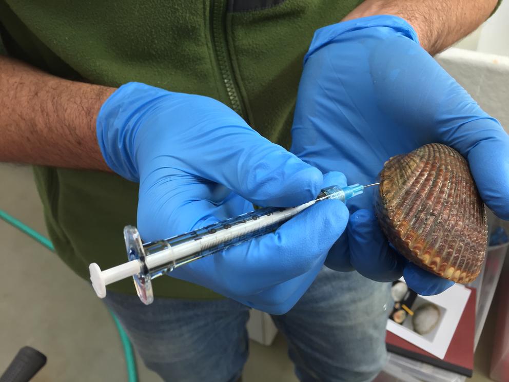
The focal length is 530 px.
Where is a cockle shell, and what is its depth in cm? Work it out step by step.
Position in the image: (433, 212)
Edge pixels: (406, 154), (467, 282)
Apparent size = √((467 − 406)² + (282 − 154)²) = 142 px
Real size ≈ 7.6 cm
Distance = focal length × real size / apparent size = 530 × 7.6 / 142 = 28.4 cm
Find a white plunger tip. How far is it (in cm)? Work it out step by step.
Position in the image: (97, 280)
Edge pixels: (92, 263), (102, 298)
Apparent size = √((102 − 92)² + (298 − 263)²) = 36 px
Real size ≈ 1.5 cm
Distance = focal length × real size / apparent size = 530 × 1.5 / 36 = 22.1 cm
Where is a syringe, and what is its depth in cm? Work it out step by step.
Position in the image: (197, 243)
Edge pixels: (93, 282), (378, 183)
Apparent size = √((378 − 93)² + (282 − 183)²) = 302 px
Real size ≈ 13.6 cm
Distance = focal length × real size / apparent size = 530 × 13.6 / 302 = 23.9 cm
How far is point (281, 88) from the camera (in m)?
0.357
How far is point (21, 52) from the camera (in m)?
0.345
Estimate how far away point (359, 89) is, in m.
0.323
